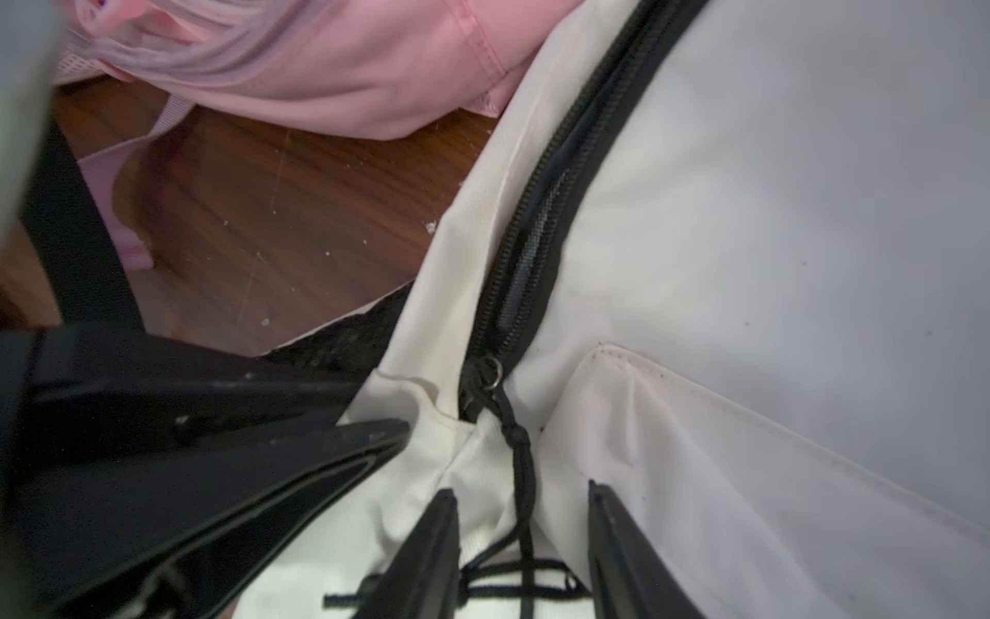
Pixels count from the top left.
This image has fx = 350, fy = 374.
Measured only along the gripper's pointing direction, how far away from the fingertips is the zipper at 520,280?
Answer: 6.0 cm
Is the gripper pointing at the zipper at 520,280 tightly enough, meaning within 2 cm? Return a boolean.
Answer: False
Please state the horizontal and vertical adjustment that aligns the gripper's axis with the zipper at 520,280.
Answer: Right by 0.8 cm, then up by 3.7 cm
